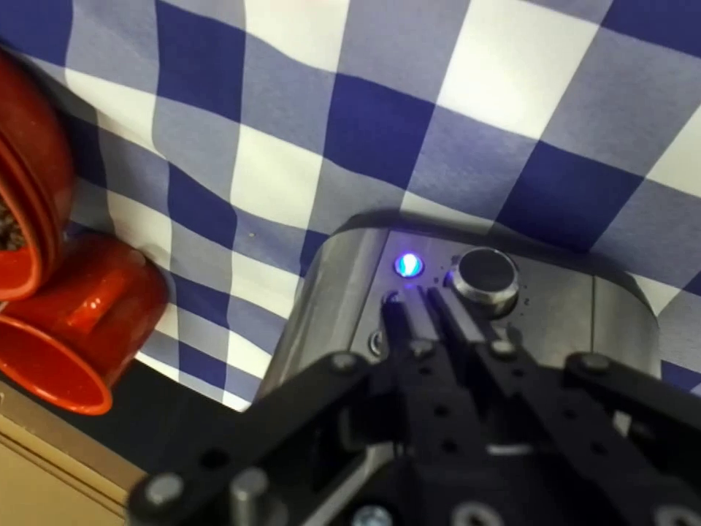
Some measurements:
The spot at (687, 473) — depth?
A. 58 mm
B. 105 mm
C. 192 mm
B. 105 mm
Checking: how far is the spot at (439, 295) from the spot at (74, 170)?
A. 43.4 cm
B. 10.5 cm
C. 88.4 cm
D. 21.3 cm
D. 21.3 cm
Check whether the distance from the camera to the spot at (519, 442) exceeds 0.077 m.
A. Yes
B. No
A. Yes
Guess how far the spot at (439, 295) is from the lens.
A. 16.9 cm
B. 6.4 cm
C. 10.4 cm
A. 16.9 cm
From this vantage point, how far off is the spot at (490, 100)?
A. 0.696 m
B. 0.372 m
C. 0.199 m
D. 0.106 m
C. 0.199 m
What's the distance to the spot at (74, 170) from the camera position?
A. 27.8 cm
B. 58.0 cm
A. 27.8 cm
